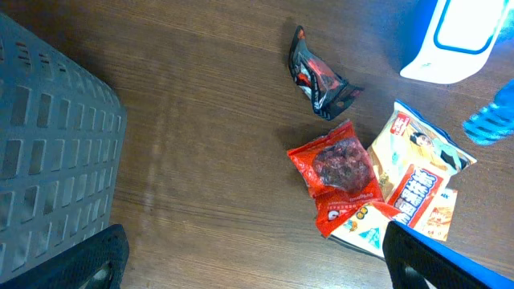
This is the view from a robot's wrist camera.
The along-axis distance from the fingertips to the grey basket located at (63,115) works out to 0.138 m.
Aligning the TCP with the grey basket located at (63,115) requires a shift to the left.
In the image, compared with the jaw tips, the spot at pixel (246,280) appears lower.
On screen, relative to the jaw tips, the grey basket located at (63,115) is higher.
